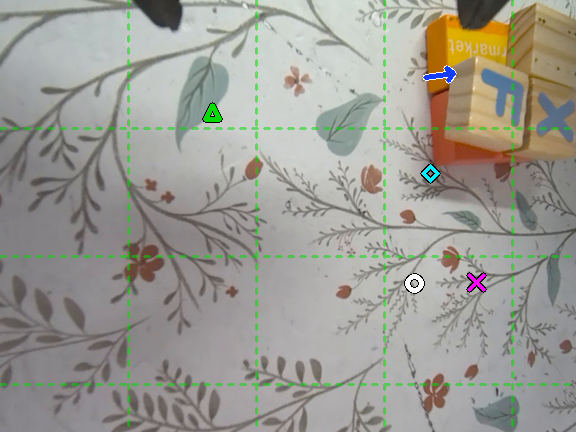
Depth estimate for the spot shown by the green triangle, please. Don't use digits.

Fifteen centimetres.

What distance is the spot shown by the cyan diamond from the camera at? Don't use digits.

Nineteen centimetres.

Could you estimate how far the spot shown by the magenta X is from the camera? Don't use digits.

Nineteen centimetres.

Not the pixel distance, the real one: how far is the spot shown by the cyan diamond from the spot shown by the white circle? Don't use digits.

Five centimetres.

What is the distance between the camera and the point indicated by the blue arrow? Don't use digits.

Seventeen centimetres.

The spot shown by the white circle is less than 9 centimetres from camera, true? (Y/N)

N.

